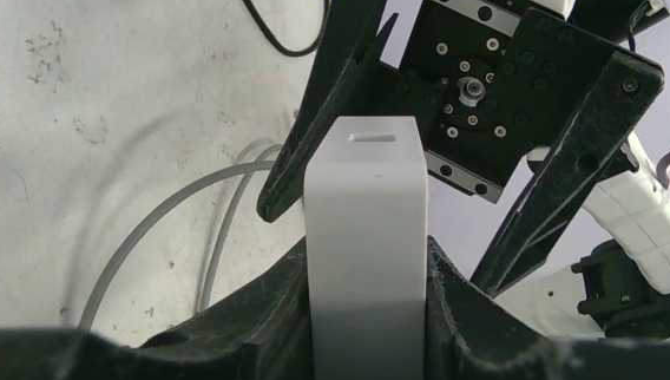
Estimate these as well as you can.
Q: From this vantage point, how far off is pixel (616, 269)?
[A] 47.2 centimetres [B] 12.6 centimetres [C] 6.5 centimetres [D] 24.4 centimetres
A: A
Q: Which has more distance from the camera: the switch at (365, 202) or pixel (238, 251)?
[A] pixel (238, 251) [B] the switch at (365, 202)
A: A
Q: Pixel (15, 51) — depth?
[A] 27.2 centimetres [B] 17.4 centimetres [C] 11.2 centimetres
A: A
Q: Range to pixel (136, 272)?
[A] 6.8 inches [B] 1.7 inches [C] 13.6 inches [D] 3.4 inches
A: C
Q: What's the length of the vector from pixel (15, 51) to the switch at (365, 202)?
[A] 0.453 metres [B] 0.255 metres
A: B
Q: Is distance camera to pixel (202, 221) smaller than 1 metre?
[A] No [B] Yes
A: B
